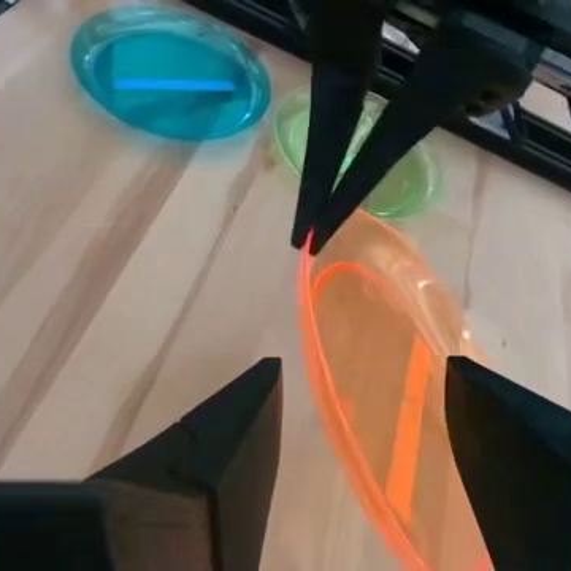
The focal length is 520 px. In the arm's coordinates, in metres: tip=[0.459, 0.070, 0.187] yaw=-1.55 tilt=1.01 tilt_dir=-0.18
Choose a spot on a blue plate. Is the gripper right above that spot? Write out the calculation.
Blue plate: at (167, 70)
Where the gripper would land: (218, 537)
Gap right in the image ≈ -0.081 m
Gap up in the image ≈ 0.337 m
Image right, in the arm's axes = (cos(yaw), sin(yaw)) = (cos(-1.55), sin(-1.55)) = (0.021, -1.000)
Image up, in the arm's axes = (-sin(yaw), cos(yaw)) = (1.000, 0.021)
Move = gap right × image right + gap up × image up = -0.081 × (0.021, -1.000) + 0.337 × (1.000, 0.021) = (0.335, 0.088) m
New position = tip + move = (0.459, 0.070) + (0.335, 0.088) = (0.794, 0.158) m
Distance to move = √(0.335² + 0.088²) = 0.346 m
Lined up (within 0.02 m)? 0.346 ≥ 0.02, so no
